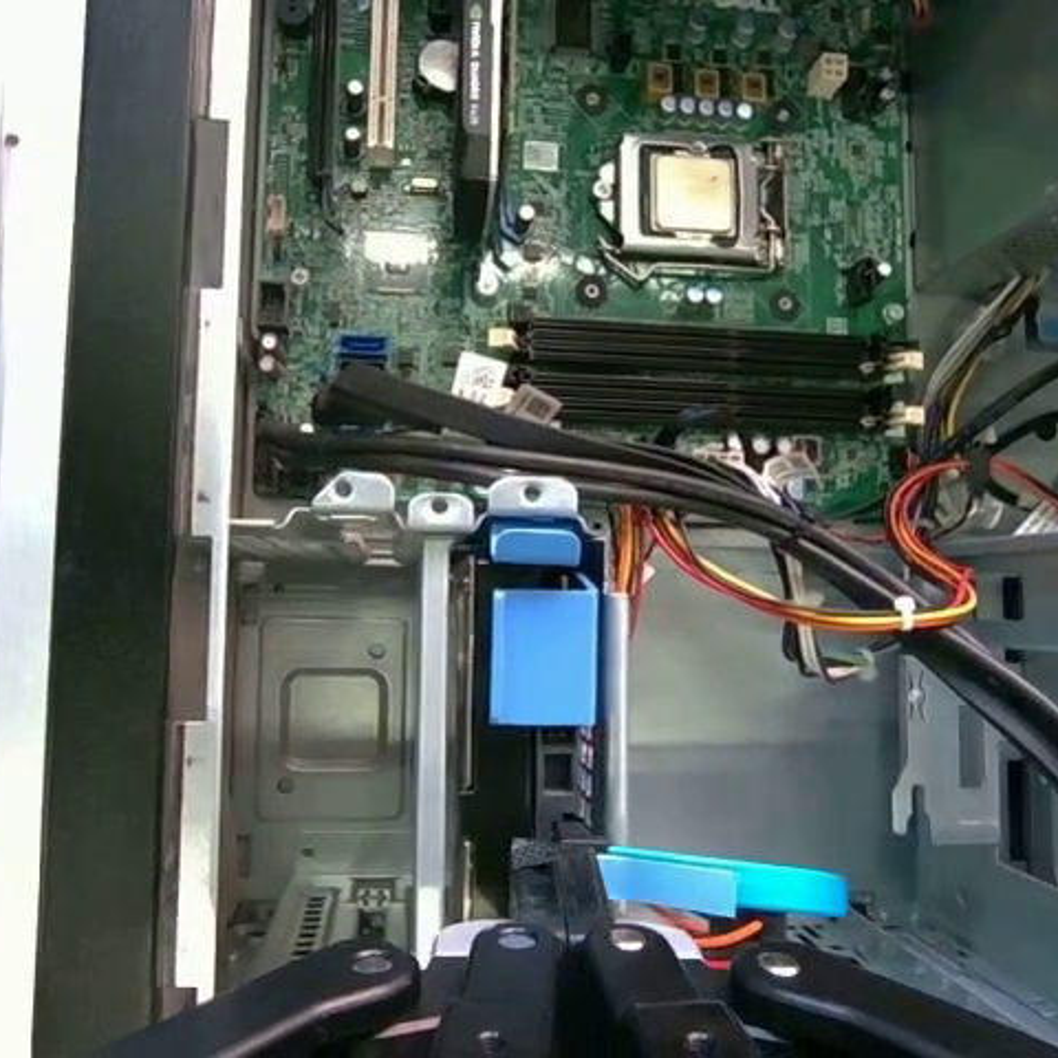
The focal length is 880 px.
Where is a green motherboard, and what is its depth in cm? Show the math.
Position in the image: (362, 254)
Edge pixels: (256, 210), (904, 210)
Apparent size = 904 − 256 = 648 px
Physical size ≈ 24.6 cm
Distance from the camera = focal length × physical size / apparent size = 880 × 24.6 / 648 = 33.4 cm
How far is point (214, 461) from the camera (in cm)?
15.3
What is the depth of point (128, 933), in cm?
13.9
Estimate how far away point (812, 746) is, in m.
0.334
